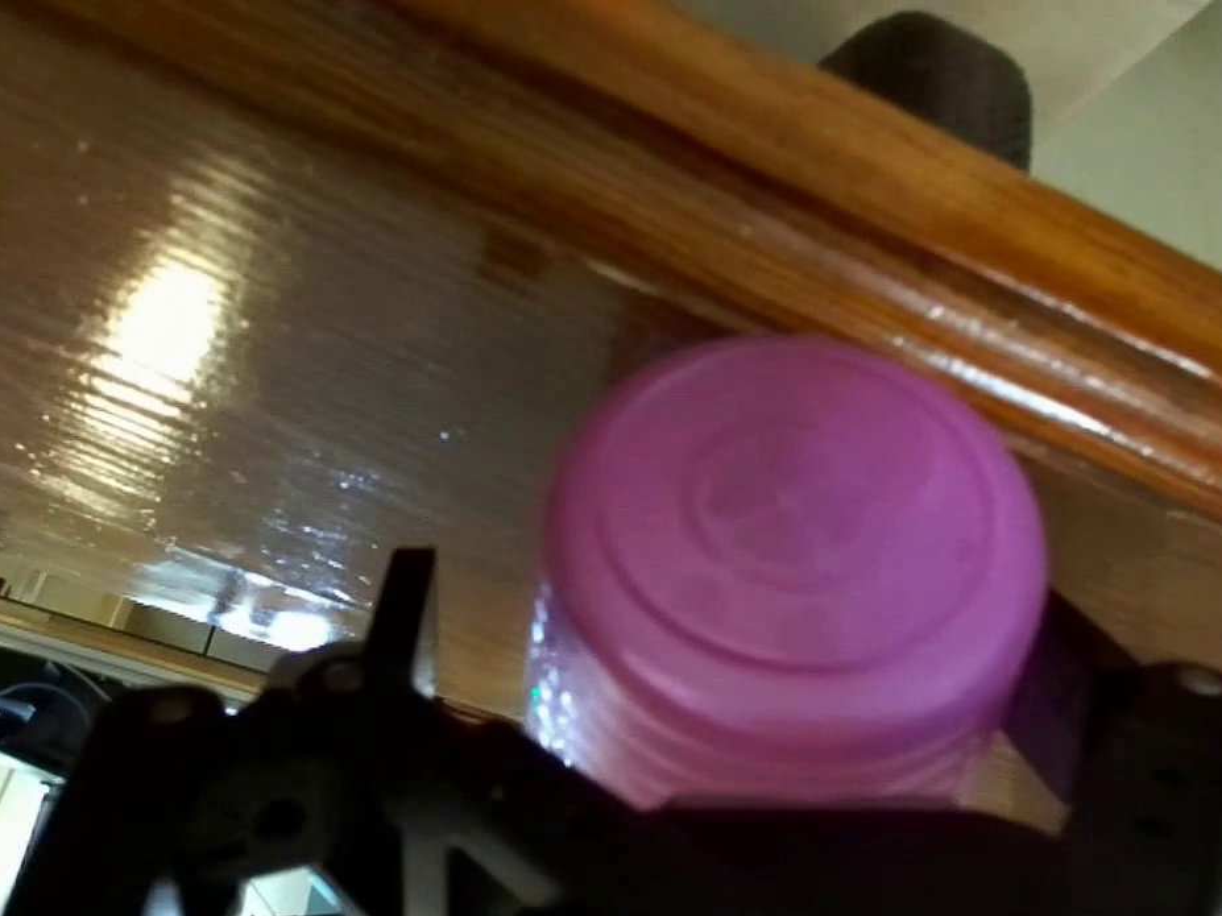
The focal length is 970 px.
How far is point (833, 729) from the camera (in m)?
0.111
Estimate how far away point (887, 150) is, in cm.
13.1
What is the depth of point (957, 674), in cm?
11.3
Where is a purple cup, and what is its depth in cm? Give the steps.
Position in the image: (792, 597)
Endpoints: (544, 575), (1045, 564)
Apparent span = √((1045 − 544)² + (575 − 564)²) = 501 px
Real span ≈ 6.2 cm
Depth = focal length × real span ÷ apparent span = 970 × 6.2 ÷ 501 = 12.0 cm
